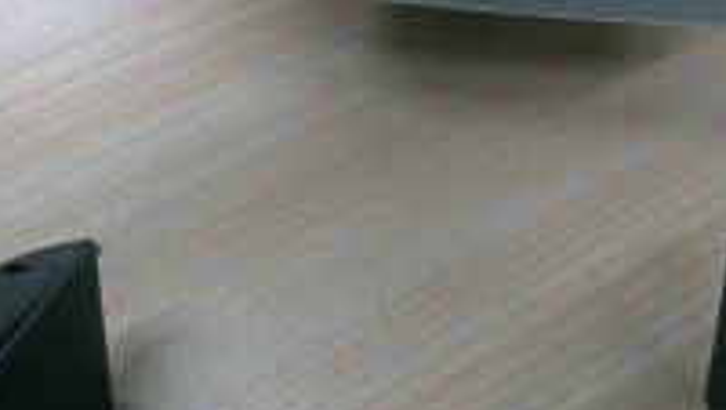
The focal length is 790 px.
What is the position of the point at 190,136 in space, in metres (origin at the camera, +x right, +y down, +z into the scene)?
(-0.029, -0.011, 0.132)

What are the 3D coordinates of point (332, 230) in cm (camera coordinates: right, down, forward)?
(-0.5, 0.4, 12.4)

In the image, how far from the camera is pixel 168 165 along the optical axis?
0.129m

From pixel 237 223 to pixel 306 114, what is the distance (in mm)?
23

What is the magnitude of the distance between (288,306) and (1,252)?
45mm

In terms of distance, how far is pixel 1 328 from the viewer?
0.071 meters

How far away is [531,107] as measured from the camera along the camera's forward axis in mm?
138

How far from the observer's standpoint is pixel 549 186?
0.427 feet

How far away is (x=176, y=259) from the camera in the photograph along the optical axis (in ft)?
0.397

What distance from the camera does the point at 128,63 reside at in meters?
0.139

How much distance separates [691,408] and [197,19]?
0.343 feet

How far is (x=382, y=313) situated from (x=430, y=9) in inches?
2.42

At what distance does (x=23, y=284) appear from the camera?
0.079 meters

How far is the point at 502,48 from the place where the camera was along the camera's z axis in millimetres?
144

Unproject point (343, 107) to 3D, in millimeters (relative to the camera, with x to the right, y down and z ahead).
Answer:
(-4, -17, 136)

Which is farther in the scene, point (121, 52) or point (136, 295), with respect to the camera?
point (121, 52)

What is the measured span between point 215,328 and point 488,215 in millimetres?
46

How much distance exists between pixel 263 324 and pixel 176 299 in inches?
0.54

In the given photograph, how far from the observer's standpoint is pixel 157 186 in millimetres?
127

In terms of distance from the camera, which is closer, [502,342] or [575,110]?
[502,342]
